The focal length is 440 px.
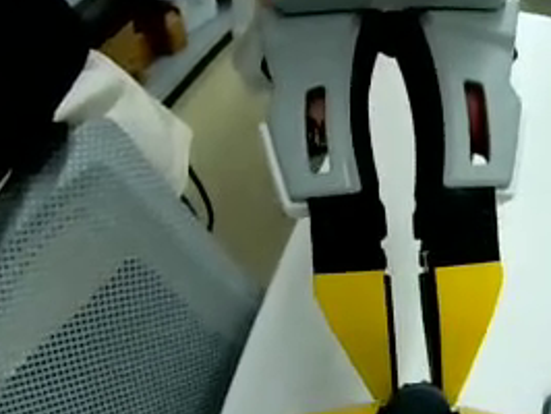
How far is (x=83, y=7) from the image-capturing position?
1.299 metres

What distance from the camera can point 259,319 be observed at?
28.1 cm

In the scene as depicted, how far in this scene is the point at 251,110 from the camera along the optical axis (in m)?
1.688

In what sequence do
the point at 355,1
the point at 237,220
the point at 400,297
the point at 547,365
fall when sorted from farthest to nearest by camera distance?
the point at 237,220
the point at 400,297
the point at 547,365
the point at 355,1

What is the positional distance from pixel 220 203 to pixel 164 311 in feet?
3.782

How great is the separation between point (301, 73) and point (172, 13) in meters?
1.772

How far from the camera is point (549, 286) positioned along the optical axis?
244 mm

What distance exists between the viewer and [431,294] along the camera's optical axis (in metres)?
0.121

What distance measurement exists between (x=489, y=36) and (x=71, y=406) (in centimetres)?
26.8

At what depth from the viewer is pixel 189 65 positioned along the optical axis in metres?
1.717

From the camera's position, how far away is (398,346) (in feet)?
0.810

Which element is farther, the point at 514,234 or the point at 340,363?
the point at 514,234

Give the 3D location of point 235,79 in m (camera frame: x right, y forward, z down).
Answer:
(-0.194, 1.863, -0.544)

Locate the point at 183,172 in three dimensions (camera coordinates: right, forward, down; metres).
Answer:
(-0.062, 0.289, -0.022)

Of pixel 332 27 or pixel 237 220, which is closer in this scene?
pixel 332 27

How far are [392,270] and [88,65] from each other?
9.19 inches

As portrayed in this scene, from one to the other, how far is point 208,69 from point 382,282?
2.001 metres

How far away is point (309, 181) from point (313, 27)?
49mm

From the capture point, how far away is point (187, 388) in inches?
10.47

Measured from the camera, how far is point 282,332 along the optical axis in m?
0.271

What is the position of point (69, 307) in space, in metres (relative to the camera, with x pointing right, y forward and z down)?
(-0.117, 0.220, 0.053)

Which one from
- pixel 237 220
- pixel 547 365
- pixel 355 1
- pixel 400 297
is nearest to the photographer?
pixel 355 1

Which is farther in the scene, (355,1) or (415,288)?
(415,288)
